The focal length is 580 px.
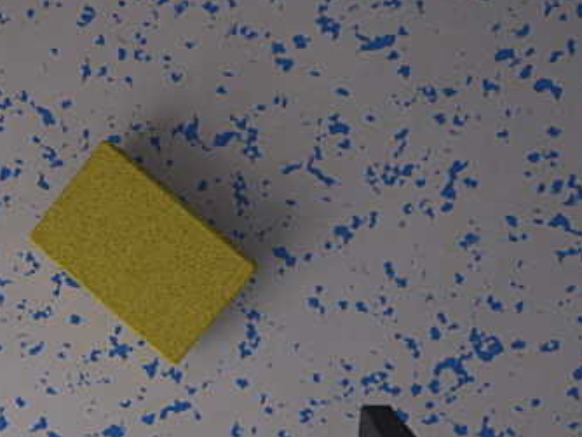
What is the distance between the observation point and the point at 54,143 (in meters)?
0.329

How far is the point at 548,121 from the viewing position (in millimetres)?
340

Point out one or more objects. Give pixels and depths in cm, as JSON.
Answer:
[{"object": "sponge", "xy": [142, 251], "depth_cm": 29.8}]

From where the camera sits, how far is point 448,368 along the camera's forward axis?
332mm

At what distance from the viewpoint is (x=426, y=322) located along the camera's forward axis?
1.091 ft

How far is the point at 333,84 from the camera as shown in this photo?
1.106ft

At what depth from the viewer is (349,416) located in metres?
0.328

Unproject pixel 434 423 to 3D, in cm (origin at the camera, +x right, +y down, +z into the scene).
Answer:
(7.9, 11.5, 33.0)

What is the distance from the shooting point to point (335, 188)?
0.334 metres

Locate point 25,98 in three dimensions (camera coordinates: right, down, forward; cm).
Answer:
(-15.8, -7.2, 33.0)

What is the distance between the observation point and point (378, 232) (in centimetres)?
33.4
